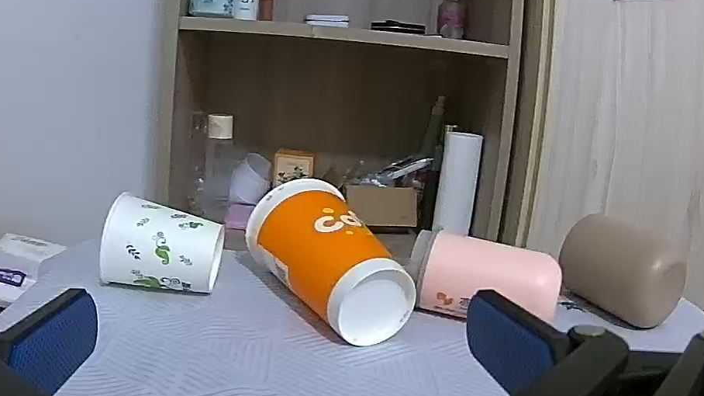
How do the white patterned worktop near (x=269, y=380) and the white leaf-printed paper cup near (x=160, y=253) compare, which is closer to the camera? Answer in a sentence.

In the depth comparison of the white patterned worktop near (x=269, y=380) and the white leaf-printed paper cup near (x=160, y=253), the closer one is the white patterned worktop.

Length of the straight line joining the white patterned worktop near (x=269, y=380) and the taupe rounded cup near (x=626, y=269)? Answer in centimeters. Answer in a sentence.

The white patterned worktop near (x=269, y=380) and the taupe rounded cup near (x=626, y=269) are 30.1 centimetres apart.

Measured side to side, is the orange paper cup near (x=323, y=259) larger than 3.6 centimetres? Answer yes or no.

yes

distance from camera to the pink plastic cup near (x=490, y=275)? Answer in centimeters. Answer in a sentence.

Relative to the camera, the pink plastic cup near (x=490, y=275) sits at a depth of 39.5 centimetres.

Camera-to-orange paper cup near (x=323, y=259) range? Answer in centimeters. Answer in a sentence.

In camera coordinates, the orange paper cup near (x=323, y=259) has a depth of 38.2 centimetres.

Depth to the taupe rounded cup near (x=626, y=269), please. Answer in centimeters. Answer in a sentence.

Seen from the camera, the taupe rounded cup near (x=626, y=269) lies at a depth of 40.1 centimetres.

